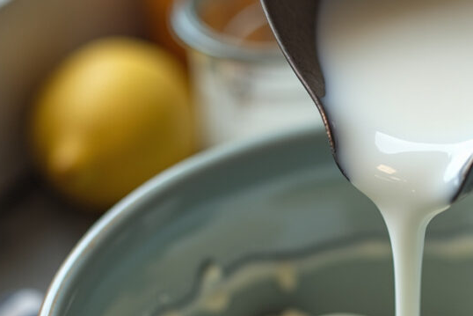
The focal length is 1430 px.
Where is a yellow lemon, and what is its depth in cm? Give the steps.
Pixel: (112, 121)
Endpoints: (54, 184), (170, 55)
Size in pixels = √((170 - 54)² + (184 - 55)²) = 173 px
Physical size ≈ 6.4 cm
Depth = focal length × physical size / size in pixels = 1430 × 6.4 / 173 = 52.9 cm
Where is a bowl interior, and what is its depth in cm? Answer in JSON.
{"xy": [329, 209], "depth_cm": 46.0}
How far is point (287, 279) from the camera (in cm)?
46.5
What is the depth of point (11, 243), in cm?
54.2
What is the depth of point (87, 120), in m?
0.525
